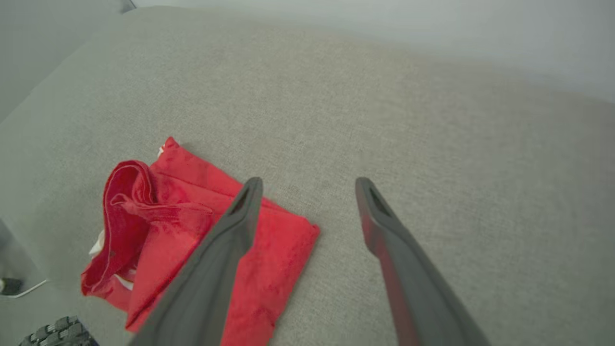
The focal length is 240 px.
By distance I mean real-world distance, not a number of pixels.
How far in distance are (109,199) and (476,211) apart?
33.8 cm

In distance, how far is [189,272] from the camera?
63 mm

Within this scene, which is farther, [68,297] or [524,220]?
[68,297]

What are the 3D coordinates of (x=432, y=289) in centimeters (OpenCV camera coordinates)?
(3.4, 3.2, 6.1)

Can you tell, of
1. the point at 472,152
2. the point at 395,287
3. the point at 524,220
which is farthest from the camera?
the point at 472,152

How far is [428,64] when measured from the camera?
0.317 metres

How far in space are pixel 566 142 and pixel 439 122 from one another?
0.133 meters

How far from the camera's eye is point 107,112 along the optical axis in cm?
35.6

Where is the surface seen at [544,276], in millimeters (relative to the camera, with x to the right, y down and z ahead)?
(201, 90, 185)

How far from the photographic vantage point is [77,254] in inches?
10.76

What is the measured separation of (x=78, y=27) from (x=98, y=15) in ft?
0.277

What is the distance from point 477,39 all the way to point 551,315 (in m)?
0.462

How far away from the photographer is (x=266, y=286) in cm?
19.0

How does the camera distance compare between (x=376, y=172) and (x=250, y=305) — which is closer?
(x=250, y=305)

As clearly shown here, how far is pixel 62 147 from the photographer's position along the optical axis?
34.3 centimetres

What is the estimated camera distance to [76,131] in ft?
1.153

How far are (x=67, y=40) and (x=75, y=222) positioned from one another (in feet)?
2.840

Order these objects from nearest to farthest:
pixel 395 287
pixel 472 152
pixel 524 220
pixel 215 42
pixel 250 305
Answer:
1. pixel 395 287
2. pixel 250 305
3. pixel 524 220
4. pixel 472 152
5. pixel 215 42

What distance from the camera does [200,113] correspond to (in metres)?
0.321

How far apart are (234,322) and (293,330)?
5.3 centimetres

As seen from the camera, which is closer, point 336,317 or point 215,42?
point 336,317

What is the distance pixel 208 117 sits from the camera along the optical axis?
1.033ft

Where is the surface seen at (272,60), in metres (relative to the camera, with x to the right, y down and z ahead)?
(-0.051, -0.166, 0.356)
